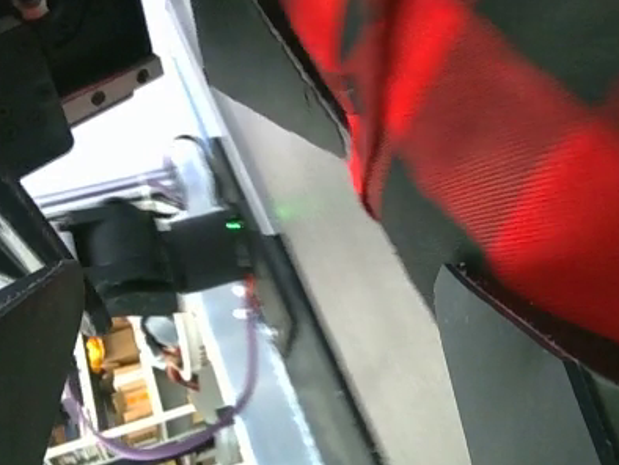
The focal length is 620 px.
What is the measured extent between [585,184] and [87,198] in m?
0.779

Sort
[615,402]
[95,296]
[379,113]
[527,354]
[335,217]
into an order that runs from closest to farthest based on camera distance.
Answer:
[615,402] < [527,354] < [379,113] < [335,217] < [95,296]

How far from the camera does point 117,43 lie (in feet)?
0.738

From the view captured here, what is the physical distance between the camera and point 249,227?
1.647 ft

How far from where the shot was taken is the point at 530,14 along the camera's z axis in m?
0.119

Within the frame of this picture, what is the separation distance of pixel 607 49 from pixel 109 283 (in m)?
0.392

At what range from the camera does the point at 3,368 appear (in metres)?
0.103

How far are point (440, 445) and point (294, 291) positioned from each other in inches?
7.26

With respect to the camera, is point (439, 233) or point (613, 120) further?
point (439, 233)

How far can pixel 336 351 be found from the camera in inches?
15.76

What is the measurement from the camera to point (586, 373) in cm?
8.4

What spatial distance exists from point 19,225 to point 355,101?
9.3 centimetres

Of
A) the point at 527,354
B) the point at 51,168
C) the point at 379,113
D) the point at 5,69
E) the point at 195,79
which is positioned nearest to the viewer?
the point at 527,354

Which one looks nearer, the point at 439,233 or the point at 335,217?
the point at 439,233

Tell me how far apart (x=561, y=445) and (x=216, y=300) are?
664 mm

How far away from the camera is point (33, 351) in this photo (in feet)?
0.377

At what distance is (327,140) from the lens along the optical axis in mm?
201

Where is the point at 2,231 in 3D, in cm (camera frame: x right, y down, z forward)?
(-8.1, 0.0, 15.6)

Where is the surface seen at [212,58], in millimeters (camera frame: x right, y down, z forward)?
(-36, -64, 223)

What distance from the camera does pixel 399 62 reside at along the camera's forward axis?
149 millimetres

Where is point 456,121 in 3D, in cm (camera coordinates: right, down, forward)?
(3.2, -2.5, 13.7)

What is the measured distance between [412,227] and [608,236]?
56 millimetres

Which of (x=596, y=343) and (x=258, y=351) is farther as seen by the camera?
(x=258, y=351)
